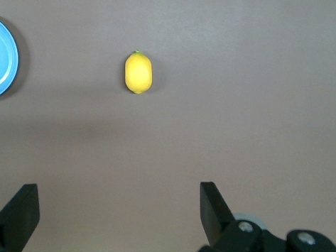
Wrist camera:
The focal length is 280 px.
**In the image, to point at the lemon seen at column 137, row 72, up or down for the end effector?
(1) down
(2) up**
2

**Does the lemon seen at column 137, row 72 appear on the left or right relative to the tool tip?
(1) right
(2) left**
1

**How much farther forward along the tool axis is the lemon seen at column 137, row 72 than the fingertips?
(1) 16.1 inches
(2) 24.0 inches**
1

